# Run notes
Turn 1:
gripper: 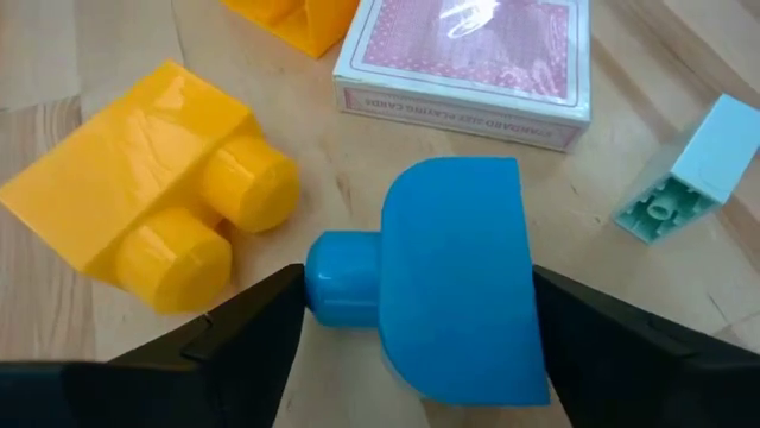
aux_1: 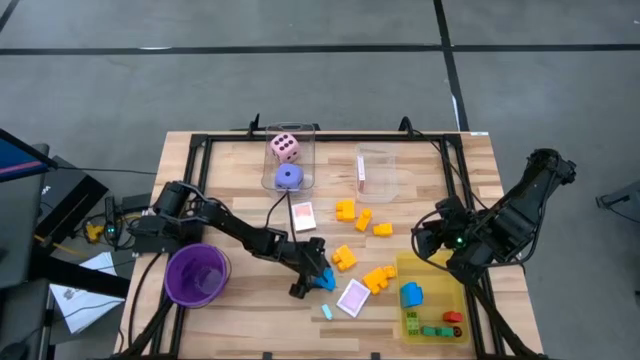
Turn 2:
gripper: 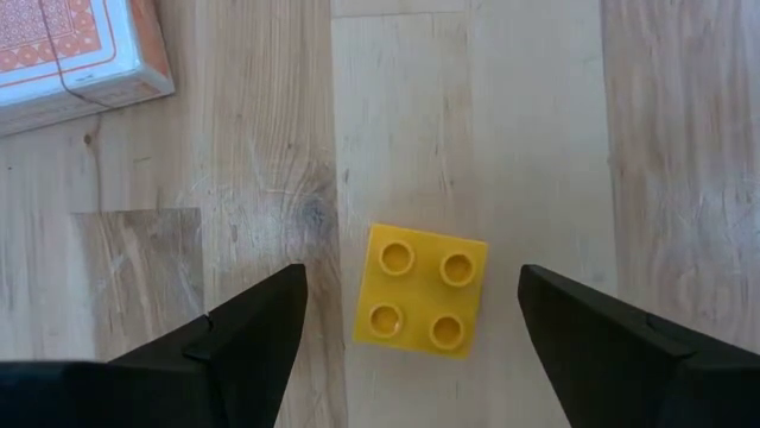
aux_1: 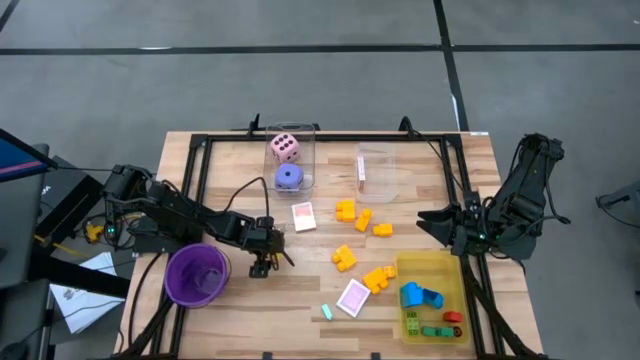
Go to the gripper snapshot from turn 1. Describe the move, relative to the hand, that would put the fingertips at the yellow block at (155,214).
left 7.3 cm, then up 2.0 cm, then forward 0.2 cm
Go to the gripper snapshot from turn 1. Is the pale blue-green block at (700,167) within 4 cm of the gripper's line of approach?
no
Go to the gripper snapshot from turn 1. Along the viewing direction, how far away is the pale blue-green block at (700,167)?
roughly 10.7 cm
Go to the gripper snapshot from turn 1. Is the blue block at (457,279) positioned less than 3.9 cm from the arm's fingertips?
yes
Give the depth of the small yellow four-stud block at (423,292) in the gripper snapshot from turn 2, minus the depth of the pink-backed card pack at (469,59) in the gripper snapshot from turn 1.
-4.1 cm
